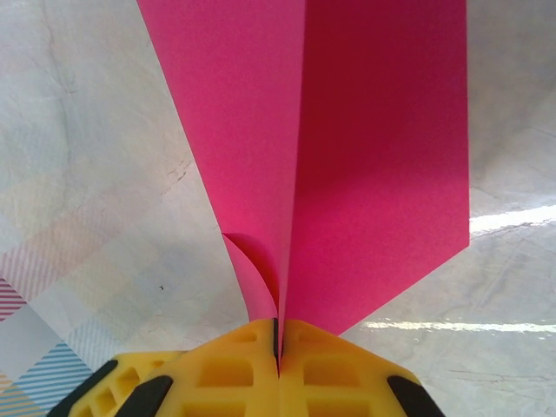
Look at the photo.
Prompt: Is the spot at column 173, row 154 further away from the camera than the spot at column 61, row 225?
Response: No

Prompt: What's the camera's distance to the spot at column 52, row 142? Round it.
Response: Roughly 19 cm from the viewpoint.

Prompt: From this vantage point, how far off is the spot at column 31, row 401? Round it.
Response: It's 54 cm away.

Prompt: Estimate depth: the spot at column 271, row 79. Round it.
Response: Somewhere near 10 cm.

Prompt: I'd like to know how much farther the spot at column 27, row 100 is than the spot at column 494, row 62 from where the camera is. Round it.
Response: About 11 cm.

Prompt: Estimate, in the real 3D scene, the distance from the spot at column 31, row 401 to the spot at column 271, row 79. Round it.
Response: Around 68 cm.

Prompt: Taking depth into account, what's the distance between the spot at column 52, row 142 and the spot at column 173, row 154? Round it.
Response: I get 10 cm.

